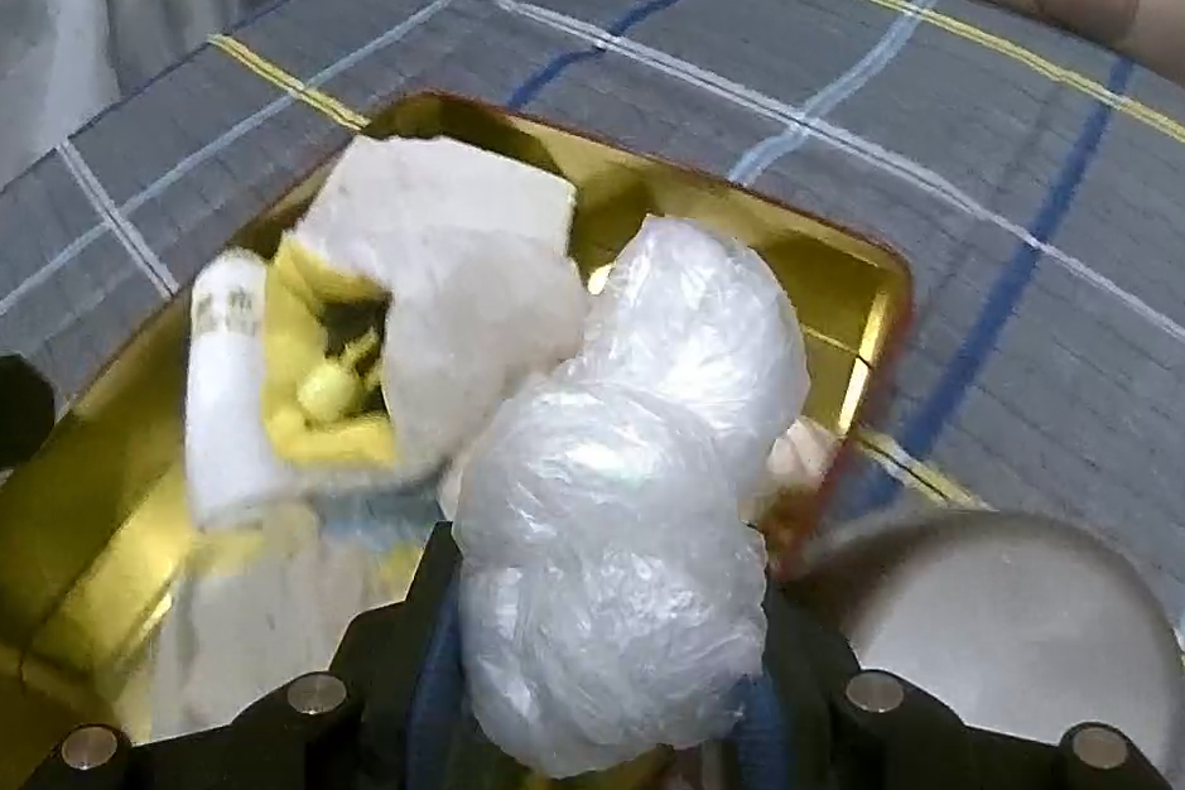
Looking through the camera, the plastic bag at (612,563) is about 9.0cm away.
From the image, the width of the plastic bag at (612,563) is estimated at 3.8cm.
